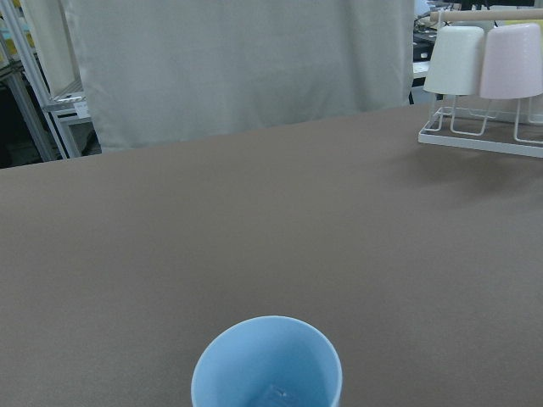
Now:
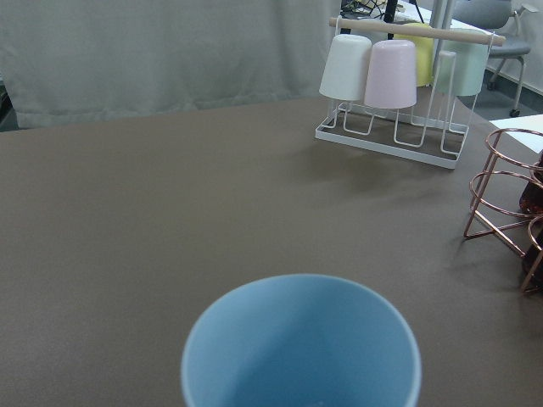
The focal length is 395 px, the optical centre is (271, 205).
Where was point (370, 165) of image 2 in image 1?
[491, 165]
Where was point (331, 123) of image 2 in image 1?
[434, 126]
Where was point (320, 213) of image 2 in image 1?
[446, 216]
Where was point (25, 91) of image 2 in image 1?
[110, 126]
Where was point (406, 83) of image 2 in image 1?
[532, 68]
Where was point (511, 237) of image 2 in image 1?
out of view
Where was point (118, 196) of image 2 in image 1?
[217, 207]
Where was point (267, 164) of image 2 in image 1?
[370, 169]
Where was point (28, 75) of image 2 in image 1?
[113, 112]
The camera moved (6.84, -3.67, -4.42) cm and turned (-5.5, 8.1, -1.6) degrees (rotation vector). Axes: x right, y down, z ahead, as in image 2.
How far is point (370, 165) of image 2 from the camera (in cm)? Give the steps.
In image 1: (491, 165)
Lens distortion: small
Corrected for the turn = (491, 165) rotated by (5.5, -8.1, 1.6) degrees = (427, 135)
Disparity in x = 427 − 370 = 57 px
Pixels from centre = 427 − 271 = 156 px
Depth = (focal length × move right − pixels from centre × move ahead) ÷ disparity = (395 × 6.84 − 156 × (-4.42)) ÷ 57 = (2701.8 − (-689.52)) ÷ 57 = 3391.32 ÷ 57 = 59.5 cm
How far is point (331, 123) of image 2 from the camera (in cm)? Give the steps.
In image 1: (434, 126)
Lens distortion: small
Corrected for the turn = (434, 126) rotated by (5.5, -8.1, 1.6) degrees = (377, 94)
Disparity in x = 377 − 331 = 46 px
Pixels from centre = 377 − 271 = 106 px
Depth = (focal length × move right − pixels from centre × move ahead) ÷ disparity = (395 × 6.84 − 106 × (-4.42)) ÷ 46 = (2701.8 − (-468.52)) ÷ 46 = 3170.32 ÷ 46 = 68.9 cm
